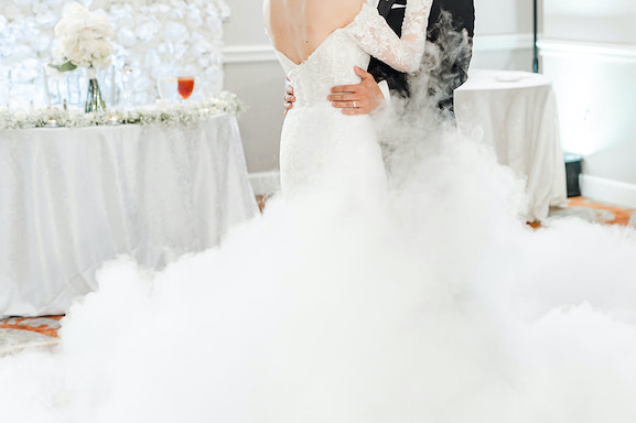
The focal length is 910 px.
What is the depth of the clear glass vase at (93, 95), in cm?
413.3
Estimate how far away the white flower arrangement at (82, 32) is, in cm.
401.2
